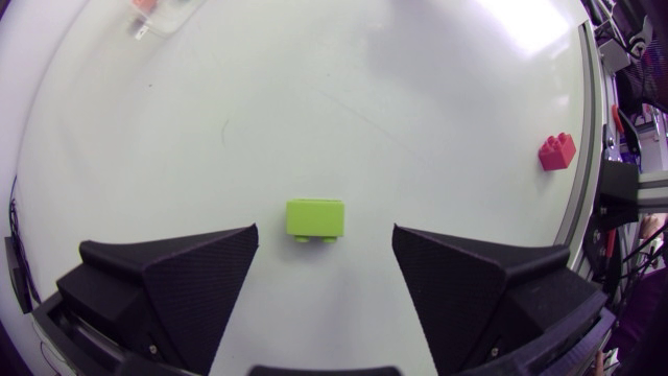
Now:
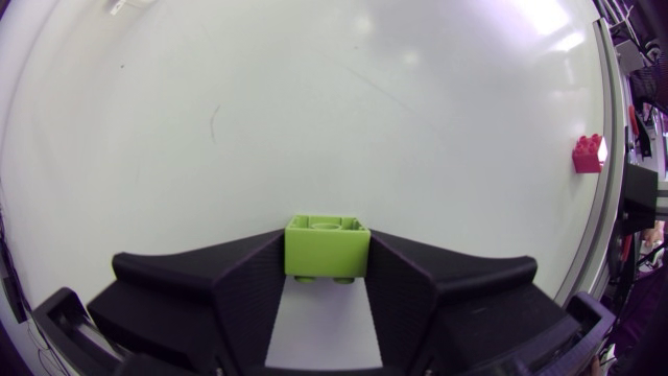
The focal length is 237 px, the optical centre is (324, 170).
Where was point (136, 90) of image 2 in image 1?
[163, 105]
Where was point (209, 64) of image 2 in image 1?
[221, 88]
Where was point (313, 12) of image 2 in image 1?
[298, 47]
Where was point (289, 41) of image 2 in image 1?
[279, 71]
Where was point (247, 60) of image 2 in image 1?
[249, 86]
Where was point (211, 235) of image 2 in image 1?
[219, 214]
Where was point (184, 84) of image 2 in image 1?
[202, 102]
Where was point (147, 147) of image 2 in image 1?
[173, 149]
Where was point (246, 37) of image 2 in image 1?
[248, 68]
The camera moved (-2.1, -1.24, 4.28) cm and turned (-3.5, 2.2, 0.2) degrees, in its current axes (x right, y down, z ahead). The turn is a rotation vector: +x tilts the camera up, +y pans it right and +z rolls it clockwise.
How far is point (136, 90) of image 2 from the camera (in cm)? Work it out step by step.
Match in image 1: (163, 105)
Lens distortion: too large to triangulate
Estimated depth ≈ 11.6 cm
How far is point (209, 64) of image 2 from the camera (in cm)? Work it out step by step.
Match in image 1: (221, 88)
Lens distortion: too large to triangulate
Estimated depth ≈ 11.7 cm
